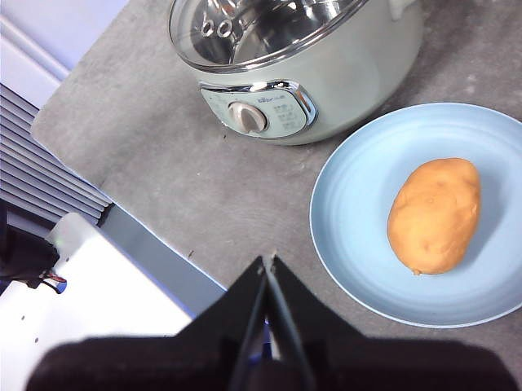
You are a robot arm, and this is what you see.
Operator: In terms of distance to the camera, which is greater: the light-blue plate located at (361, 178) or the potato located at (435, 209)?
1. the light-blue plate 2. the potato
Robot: 1
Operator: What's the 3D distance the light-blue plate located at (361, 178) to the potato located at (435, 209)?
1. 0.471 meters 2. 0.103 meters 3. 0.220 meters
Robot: 2
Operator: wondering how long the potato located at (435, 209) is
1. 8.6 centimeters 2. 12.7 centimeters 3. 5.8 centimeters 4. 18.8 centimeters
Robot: 1
